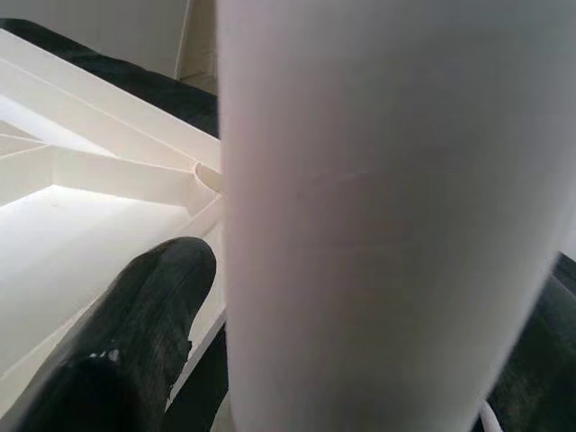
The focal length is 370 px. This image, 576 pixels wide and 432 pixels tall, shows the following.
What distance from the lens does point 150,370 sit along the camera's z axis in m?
0.062

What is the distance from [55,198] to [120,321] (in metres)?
0.215

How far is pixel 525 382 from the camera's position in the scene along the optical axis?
0.064m

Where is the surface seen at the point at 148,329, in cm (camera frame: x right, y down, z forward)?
(-2.4, 2.0, 6.2)

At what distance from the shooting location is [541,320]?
0.206 feet

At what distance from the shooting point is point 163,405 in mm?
66

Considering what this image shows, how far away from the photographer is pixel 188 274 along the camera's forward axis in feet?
0.259

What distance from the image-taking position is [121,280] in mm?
72

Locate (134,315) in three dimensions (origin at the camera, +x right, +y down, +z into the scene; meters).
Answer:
(-0.026, 0.018, 0.062)

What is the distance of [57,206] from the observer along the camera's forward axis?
22.9cm

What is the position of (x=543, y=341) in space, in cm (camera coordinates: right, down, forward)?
(4.3, 2.2, 6.2)

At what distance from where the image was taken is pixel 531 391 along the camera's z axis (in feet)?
0.207

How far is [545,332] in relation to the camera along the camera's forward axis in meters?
0.061
